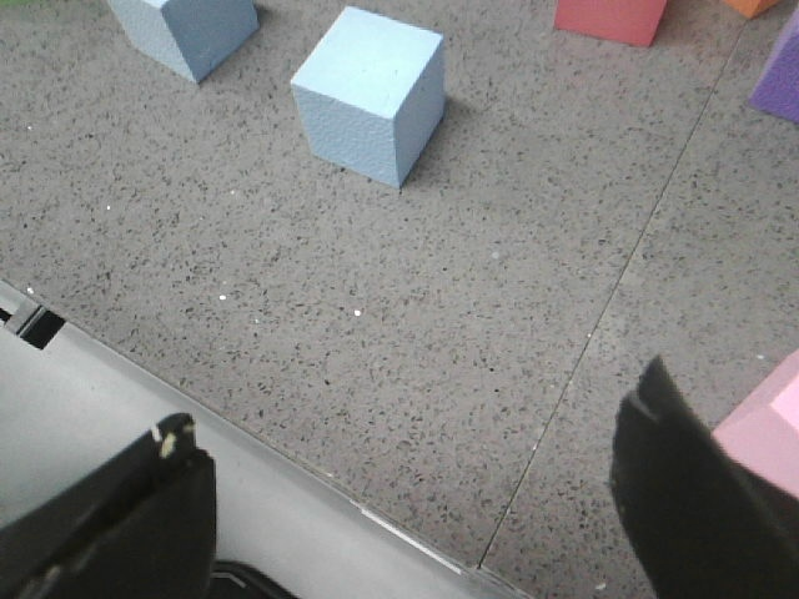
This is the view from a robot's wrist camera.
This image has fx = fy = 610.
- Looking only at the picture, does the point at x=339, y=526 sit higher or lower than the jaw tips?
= lower
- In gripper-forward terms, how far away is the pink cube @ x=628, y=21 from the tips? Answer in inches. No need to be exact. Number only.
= 12
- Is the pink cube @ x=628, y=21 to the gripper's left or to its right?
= right
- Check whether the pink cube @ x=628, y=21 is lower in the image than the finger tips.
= no
